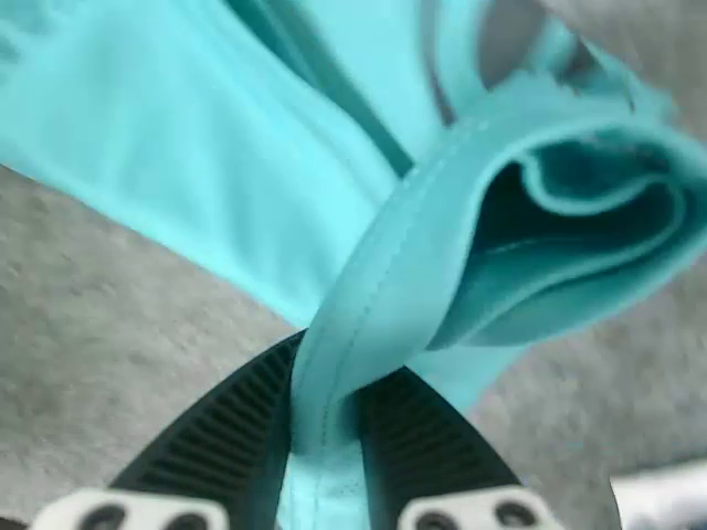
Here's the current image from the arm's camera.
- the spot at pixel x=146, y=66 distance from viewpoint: 6 in
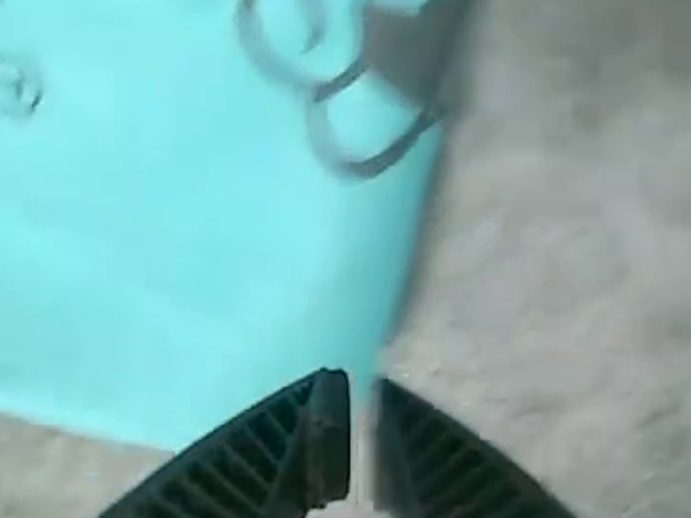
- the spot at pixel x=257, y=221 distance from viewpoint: 8 in
